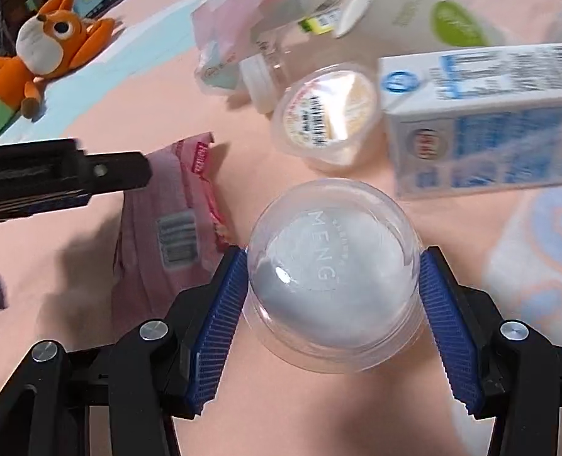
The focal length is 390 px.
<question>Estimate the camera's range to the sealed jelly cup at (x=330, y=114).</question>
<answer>211 mm or so.</answer>
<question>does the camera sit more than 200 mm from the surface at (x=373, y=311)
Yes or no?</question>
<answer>no</answer>
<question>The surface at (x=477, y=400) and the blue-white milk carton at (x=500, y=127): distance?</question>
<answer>Roughly 120 mm in a straight line.</answer>
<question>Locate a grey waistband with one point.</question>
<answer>I can't tell, because I don't see any grey waistband.</answer>
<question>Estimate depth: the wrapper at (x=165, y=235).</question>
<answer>200 mm or so.</answer>
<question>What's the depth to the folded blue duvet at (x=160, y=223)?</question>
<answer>This image doesn't seem to have a folded blue duvet in it.</answer>
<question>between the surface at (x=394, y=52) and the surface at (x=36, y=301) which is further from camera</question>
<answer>the surface at (x=36, y=301)</answer>
